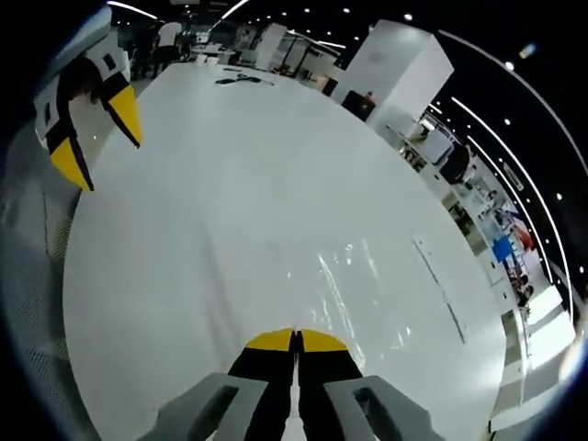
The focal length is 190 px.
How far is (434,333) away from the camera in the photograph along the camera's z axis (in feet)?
0.782

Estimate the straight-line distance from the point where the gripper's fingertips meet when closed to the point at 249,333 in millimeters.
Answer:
65

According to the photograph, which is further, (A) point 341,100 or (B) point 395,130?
(A) point 341,100

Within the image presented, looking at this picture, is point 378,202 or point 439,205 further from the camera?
point 439,205

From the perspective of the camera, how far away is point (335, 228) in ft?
0.928

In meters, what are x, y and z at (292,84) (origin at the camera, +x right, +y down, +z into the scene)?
(-0.011, -1.016, 1.018)

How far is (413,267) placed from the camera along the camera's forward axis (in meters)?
0.314

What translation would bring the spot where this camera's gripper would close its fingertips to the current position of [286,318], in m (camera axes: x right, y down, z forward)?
(-0.019, 0.025, 0.048)

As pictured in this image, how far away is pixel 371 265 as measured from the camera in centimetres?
26.8

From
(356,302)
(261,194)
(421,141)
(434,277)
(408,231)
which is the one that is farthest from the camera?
(421,141)

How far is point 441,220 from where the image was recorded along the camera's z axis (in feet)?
1.934

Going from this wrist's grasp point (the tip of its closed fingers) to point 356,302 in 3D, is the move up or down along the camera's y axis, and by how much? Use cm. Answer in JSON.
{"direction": "down", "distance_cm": 2.7}

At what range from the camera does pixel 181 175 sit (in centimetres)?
22.3

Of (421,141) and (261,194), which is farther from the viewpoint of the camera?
(421,141)

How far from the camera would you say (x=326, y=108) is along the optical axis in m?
0.825

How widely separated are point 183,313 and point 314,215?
0.213 m

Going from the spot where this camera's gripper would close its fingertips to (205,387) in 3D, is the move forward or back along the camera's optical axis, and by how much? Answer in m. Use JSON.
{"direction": "back", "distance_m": 0.081}

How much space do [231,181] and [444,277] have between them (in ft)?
1.612

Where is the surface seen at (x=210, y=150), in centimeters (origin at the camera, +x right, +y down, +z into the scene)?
(-13.8, -14.1, 27.8)

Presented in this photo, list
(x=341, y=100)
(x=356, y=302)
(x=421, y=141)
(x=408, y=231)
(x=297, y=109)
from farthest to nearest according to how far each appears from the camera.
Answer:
(x=341, y=100) > (x=421, y=141) > (x=297, y=109) > (x=408, y=231) > (x=356, y=302)

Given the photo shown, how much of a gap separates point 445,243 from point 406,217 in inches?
8.50

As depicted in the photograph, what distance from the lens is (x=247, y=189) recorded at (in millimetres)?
256

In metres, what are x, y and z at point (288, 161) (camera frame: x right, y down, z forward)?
(-0.012, -0.138, 0.343)

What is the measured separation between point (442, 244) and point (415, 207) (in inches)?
5.68

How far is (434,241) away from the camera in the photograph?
0.436 metres

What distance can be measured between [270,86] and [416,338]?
3.541 ft

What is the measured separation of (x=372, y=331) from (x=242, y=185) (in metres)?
0.258
